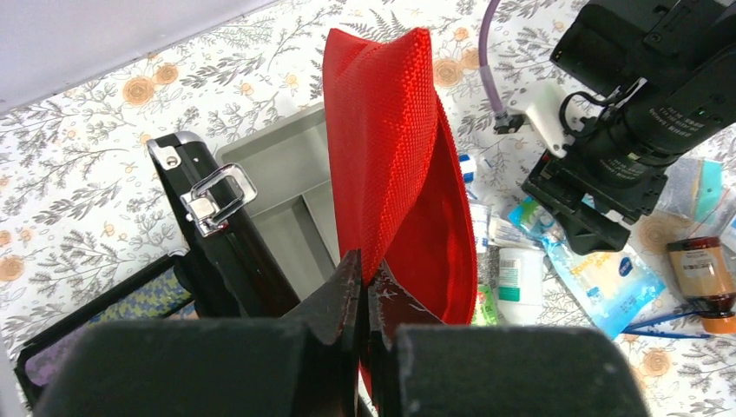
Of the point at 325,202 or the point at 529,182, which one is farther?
the point at 325,202

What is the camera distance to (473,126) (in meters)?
0.455

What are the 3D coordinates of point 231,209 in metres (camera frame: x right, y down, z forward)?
(-0.077, -0.001, 0.207)

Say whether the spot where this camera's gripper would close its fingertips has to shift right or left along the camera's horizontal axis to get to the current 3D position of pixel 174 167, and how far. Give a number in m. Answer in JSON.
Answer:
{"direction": "left", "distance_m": 0.111}

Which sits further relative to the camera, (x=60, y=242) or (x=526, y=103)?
(x=60, y=242)

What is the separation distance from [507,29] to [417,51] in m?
0.456

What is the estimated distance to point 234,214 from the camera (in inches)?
8.44

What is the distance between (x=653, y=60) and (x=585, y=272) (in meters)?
0.260

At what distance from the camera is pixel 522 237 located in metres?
0.422

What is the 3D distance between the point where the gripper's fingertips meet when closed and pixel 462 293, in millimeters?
45

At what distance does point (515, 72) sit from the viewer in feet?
1.529

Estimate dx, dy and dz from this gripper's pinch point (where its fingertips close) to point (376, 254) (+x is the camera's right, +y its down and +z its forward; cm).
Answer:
(0.4, -0.7, -4.0)

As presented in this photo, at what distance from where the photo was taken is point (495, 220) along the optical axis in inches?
16.82

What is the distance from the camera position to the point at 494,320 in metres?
0.398

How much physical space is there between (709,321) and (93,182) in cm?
71.2

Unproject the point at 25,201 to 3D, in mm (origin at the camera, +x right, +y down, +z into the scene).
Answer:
(-415, -13, 445)

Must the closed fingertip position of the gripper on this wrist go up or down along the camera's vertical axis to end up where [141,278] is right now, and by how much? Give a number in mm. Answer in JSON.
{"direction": "down", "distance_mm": 51}

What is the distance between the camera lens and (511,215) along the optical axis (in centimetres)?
42.6

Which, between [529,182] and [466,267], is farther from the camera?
[529,182]

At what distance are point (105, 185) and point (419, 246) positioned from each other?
0.450 meters

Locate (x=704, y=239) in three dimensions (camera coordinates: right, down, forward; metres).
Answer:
(0.353, 0.028, 0.389)

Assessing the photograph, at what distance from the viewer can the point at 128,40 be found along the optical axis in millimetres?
456

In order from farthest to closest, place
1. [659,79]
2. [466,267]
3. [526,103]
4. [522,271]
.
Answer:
[522,271]
[526,103]
[659,79]
[466,267]

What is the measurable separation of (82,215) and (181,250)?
15.5 centimetres

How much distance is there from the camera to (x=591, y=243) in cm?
36.8

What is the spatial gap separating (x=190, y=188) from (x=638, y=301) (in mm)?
467

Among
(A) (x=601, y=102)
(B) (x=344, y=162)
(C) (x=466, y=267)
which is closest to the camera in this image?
(B) (x=344, y=162)
